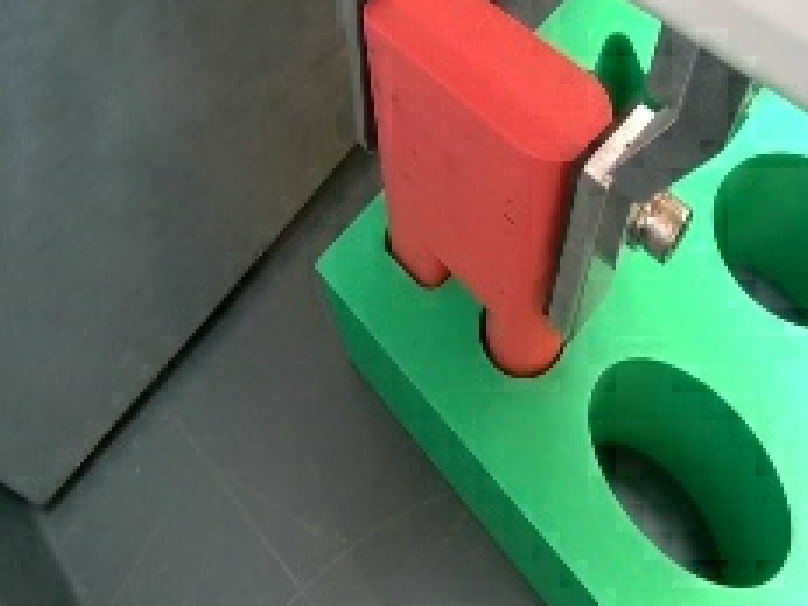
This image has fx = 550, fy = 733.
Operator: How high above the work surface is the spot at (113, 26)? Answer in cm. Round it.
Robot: approximately 7 cm
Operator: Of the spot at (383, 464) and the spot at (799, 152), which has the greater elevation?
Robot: the spot at (799, 152)
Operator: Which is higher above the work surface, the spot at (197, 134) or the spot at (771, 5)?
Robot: the spot at (771, 5)
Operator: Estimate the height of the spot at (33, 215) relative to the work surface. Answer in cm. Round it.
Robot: approximately 6 cm
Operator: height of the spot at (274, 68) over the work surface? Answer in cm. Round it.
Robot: approximately 4 cm
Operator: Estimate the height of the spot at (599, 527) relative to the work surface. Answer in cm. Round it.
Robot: approximately 5 cm
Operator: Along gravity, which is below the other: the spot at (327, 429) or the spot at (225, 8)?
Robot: the spot at (327, 429)
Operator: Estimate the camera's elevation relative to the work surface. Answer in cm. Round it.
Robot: approximately 19 cm
